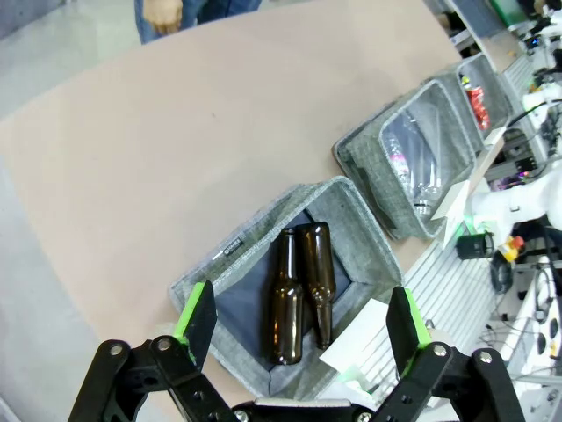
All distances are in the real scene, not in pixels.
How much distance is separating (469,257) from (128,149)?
0.96m

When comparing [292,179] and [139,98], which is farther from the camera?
[292,179]

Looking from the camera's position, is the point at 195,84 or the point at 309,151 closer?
the point at 195,84

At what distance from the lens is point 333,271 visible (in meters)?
0.48

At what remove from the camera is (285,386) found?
0.45 m

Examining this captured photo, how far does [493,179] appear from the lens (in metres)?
2.04

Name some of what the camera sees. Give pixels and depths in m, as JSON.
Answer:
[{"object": "BOTTLE basket", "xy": [351, 207], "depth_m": 0.466}]

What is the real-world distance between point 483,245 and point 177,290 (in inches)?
34.71

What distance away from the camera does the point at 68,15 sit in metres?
1.15

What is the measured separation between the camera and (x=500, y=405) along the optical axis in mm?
63

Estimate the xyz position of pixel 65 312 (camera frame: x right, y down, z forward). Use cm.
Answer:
(-85.3, 38.2, 101.7)

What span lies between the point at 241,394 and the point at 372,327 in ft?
0.75

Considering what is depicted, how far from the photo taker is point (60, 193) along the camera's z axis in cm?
37.2

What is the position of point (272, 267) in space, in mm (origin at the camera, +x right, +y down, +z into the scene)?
(-13, 79, 481)

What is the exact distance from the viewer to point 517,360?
0.86 metres

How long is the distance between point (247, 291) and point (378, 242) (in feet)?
0.70

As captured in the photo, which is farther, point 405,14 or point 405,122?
point 405,14

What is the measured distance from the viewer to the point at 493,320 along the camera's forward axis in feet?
3.34
